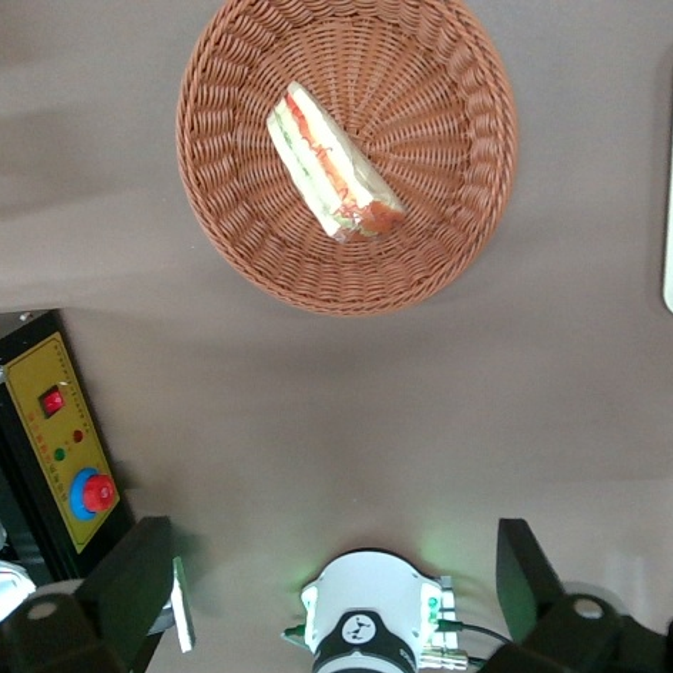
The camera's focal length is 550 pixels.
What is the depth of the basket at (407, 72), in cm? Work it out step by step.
Actual size ≈ 29.0 cm
Opposite edges: (178, 157), (514, 157)
Size in the image = 514 − 178 = 336 px
Depth = focal length × actual size / size in the image = 550 × 29.0 / 336 = 47.5 cm
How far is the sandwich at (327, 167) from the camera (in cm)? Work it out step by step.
Actual size ≈ 5.8 cm
Opposite edges: (299, 191), (354, 146)
Size in the image = √((354 − 299)² + (191 − 146)²) = 71 px
Depth = focal length × actual size / size in the image = 550 × 5.8 / 71 = 44.9 cm
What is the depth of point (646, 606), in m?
0.734
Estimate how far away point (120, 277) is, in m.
0.589
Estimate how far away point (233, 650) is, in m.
0.819
